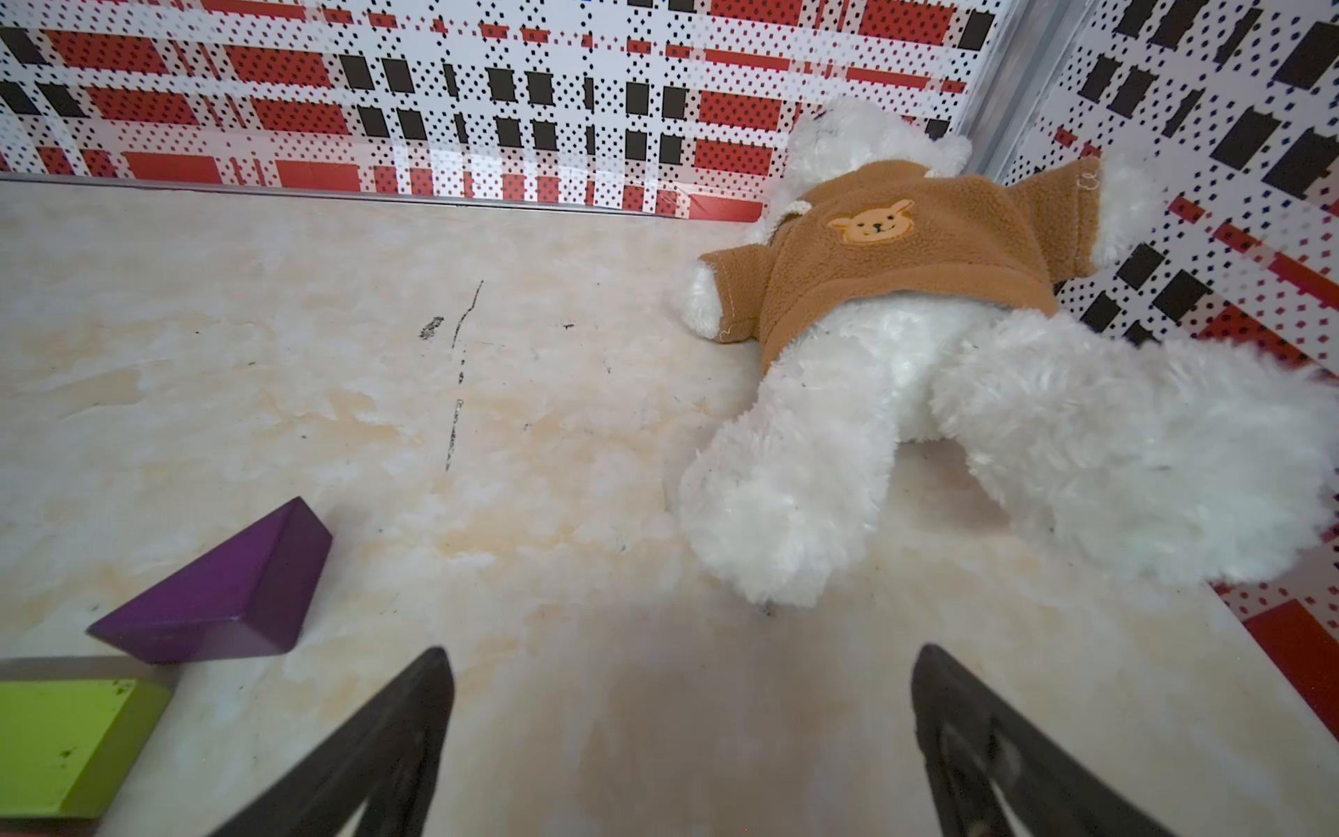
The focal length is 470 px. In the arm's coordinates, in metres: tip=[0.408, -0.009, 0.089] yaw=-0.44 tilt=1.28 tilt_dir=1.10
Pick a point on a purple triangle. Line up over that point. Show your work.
Purple triangle: at (225, 608)
Spot straight below the gripper: (647, 776)
Offset right in the picture ≈ -0.131 m
Offset up in the picture ≈ 0.029 m
Picture right, in the arm's axes = (cos(yaw), sin(yaw)) = (cos(-0.44), sin(-0.44)) = (0.905, -0.426)
Picture up, in the arm's axes = (-sin(yaw), cos(yaw)) = (0.426, 0.905)
Move = offset right × picture right + offset up × picture up = -0.131 × (0.905, -0.426) + 0.029 × (0.426, 0.905) = (-0.106, 0.082) m
Goal = tip + move = (0.408, -0.009) + (-0.106, 0.082) = (0.302, 0.073) m
Length of the move = √((-0.106)² + 0.082²) = 0.134 m
Lined up to begin with (within 0.02 m)? 0.134 ≥ 0.02, so no
